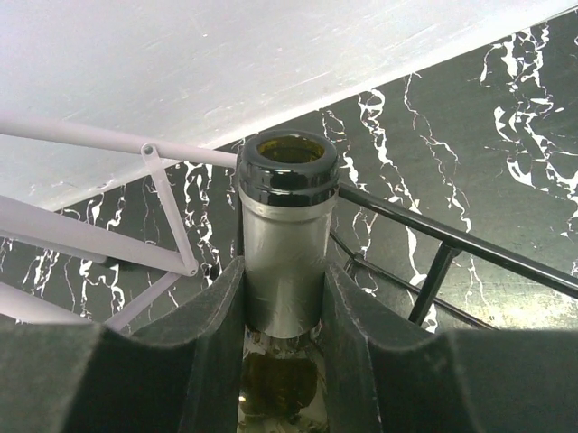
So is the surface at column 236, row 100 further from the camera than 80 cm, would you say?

Nope.

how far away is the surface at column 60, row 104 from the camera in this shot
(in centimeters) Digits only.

34

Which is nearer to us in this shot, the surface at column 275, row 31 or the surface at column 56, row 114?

surface at column 275, row 31

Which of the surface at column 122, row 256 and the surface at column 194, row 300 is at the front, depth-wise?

surface at column 194, row 300

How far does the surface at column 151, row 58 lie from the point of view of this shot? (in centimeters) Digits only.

31

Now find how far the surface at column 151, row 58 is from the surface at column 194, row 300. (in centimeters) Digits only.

29

